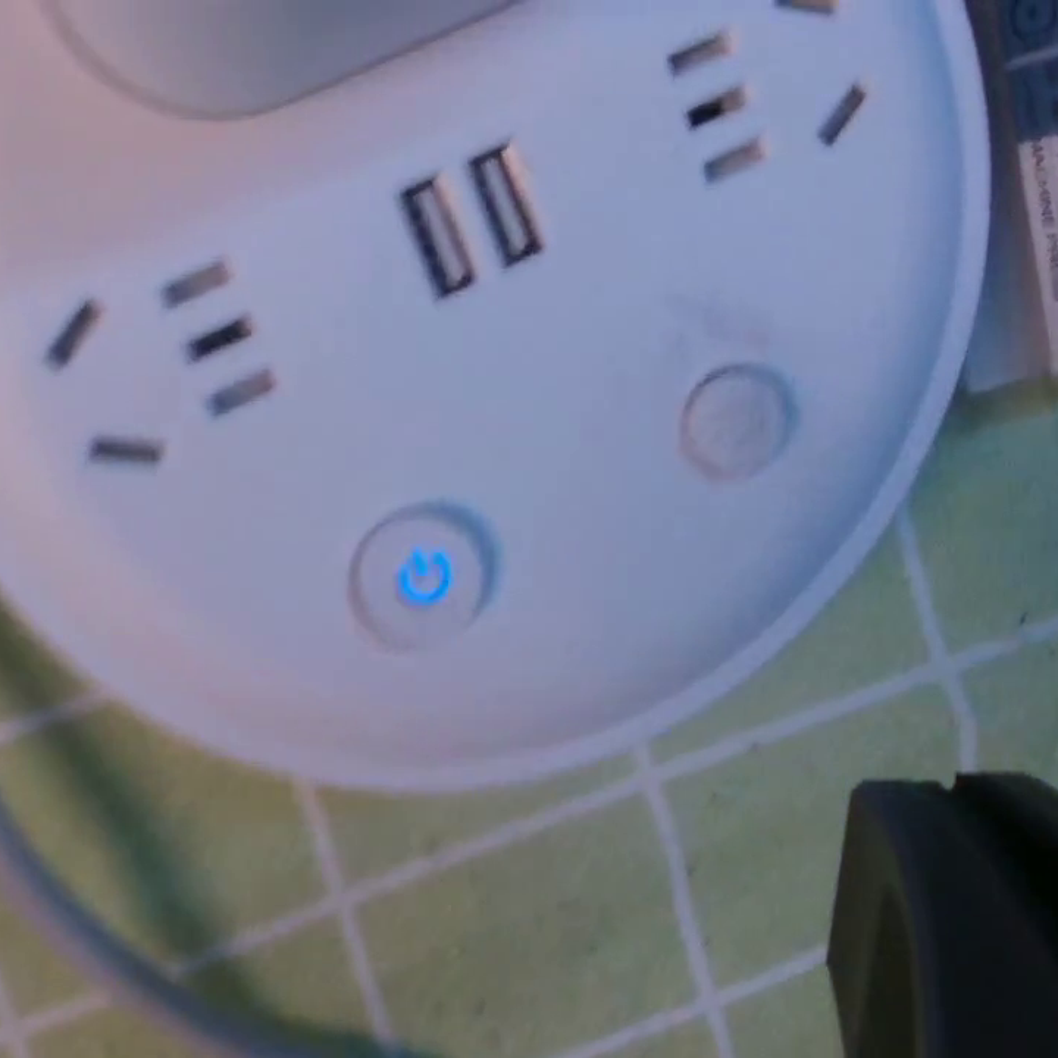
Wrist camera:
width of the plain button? Around 1.5 centimeters.
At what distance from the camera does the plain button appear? Around 17.1 centimeters.
